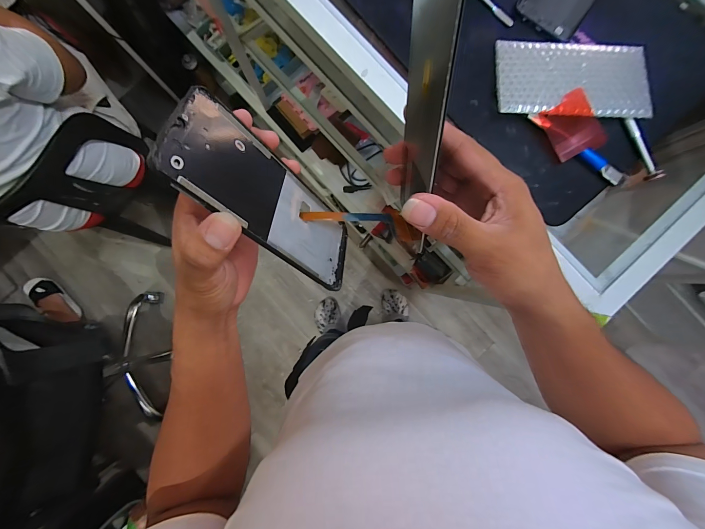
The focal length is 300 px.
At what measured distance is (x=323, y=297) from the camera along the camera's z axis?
1.413 metres

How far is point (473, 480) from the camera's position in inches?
6.72

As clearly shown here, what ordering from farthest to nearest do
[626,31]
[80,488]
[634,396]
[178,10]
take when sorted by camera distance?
[178,10], [80,488], [626,31], [634,396]

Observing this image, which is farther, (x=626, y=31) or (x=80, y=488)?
(x=80, y=488)

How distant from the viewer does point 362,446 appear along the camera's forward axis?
200 millimetres

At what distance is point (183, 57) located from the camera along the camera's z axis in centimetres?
116.0

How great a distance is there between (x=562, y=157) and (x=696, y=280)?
3.737 ft

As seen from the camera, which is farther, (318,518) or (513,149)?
(513,149)

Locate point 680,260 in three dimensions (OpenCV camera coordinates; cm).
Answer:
(109.6, -1.2, 100.9)

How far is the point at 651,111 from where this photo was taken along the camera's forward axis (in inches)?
12.76

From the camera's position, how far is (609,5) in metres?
0.338

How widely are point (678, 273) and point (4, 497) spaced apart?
2.030 metres

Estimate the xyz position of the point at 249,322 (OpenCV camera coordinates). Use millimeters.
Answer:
(-478, 268, 1402)

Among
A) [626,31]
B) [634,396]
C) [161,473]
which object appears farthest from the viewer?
[626,31]

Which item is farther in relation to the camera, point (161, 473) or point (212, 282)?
point (161, 473)

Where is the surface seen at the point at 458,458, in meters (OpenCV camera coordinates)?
(0.064, 0.117, 0.183)

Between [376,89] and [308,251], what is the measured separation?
23.5cm

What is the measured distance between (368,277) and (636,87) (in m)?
1.122

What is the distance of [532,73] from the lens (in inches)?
13.04

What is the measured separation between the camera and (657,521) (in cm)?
15.9

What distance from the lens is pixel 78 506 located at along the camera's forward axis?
34.32 inches

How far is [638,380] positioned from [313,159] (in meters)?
1.037

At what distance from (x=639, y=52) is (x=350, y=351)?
0.462 m
